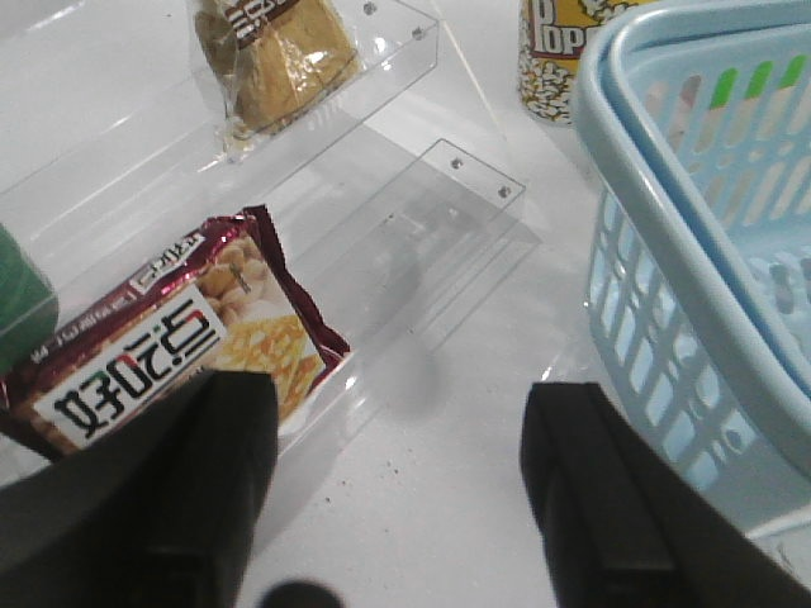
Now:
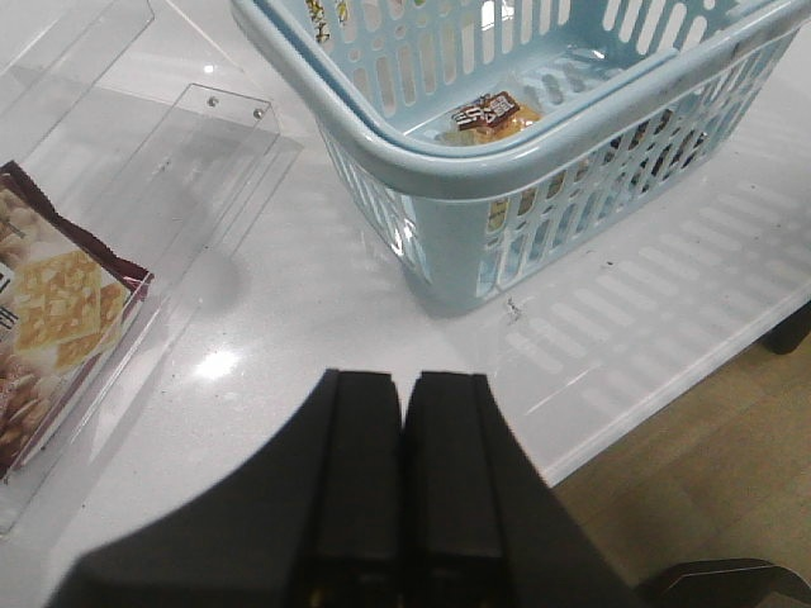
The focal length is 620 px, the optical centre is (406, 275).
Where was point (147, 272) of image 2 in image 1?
[349, 349]
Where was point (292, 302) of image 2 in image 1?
[494, 436]
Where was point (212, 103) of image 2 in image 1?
[456, 165]
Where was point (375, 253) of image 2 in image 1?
hidden
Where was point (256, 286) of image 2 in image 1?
[456, 400]
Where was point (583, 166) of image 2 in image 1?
out of view
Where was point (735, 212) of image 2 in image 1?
out of view
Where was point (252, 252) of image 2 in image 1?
[460, 355]
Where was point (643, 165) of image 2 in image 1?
out of view
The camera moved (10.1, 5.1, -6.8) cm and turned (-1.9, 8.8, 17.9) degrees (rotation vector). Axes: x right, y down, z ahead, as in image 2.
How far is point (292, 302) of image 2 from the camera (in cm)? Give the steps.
Same point in image 1: (494, 436)
Lens distortion: small
Corrected for the turn = (494, 436) rotated by (1.9, -8.8, -17.9) degrees = (440, 393)
Disparity in x = 440 − 292 = 148 px
Pixels from centre = 440 − 406 = 34 px
Depth = (focal length × move right − pixels from centre × move ahead) / disparity = (620 × 10.1 − 34 × (-6.8)) / 148 = (6262 − (-231.2)) / 148 = 6493.2 / 148 = 43.9 cm
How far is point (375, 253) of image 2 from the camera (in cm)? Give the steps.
Same point in image 1: hidden, so can't triangulate
Estimated depth ≈ 45.4 cm
